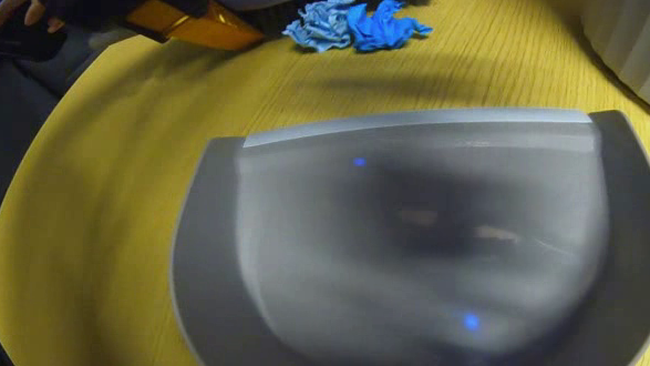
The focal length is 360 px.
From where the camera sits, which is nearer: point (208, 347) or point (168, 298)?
point (208, 347)

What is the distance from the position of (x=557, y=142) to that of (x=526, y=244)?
0.061 metres

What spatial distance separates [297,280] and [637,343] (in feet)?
0.469

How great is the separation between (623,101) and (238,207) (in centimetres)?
23.2

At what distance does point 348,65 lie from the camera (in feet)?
0.735

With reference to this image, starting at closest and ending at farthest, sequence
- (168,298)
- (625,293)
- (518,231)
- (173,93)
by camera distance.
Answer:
(625,293) → (518,231) → (168,298) → (173,93)

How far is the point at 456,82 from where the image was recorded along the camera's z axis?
0.191m

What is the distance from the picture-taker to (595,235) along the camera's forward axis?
0.120 metres

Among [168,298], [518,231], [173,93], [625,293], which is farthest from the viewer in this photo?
[173,93]

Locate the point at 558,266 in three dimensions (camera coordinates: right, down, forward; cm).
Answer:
(9.8, 3.6, 12.1)

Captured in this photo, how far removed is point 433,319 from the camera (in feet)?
0.423

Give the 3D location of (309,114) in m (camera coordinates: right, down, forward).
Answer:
(-0.011, -0.047, 0.211)

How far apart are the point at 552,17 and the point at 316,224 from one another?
0.242 metres

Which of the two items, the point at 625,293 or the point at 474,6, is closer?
the point at 625,293

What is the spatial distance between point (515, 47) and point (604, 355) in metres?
0.208

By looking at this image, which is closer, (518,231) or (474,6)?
(518,231)

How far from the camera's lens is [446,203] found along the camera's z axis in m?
0.152

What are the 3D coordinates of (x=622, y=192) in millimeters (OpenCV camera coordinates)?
(127, -4, 115)

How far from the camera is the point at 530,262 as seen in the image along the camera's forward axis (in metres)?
0.127

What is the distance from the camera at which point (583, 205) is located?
0.129 meters

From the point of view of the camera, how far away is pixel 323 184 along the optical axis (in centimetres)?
17.6

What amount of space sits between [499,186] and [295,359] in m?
0.127

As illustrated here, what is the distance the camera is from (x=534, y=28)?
200 mm
